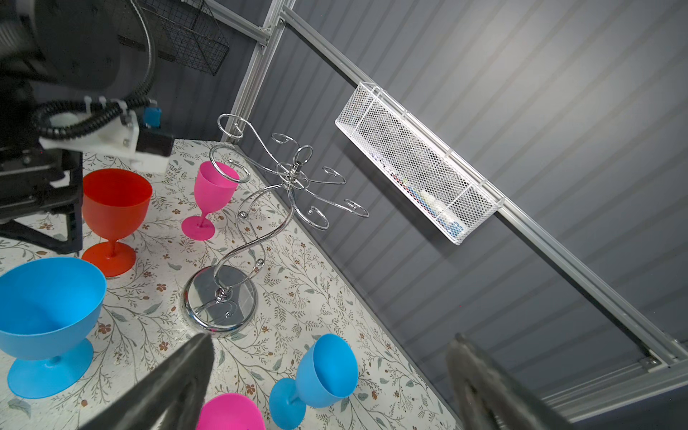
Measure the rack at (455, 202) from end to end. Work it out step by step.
Actual span ~ 38.0 cm
Opposite edges: (351, 96), (480, 223)
Span in the image = sqrt((480 - 351)**2 + (223 - 96)**2) = 181 px
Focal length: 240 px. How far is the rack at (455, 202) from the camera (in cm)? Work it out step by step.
Distance = focal length * actual span / span in the image = 240 * 38.0 / 181 = 50.4 cm
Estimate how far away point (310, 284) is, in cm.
67.5
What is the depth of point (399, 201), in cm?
67.3
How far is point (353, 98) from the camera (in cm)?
56.5
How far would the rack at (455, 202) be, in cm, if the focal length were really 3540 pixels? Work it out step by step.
Distance = focal length * actual span / span in the image = 3540 * 38.0 / 181 = 743.2 cm
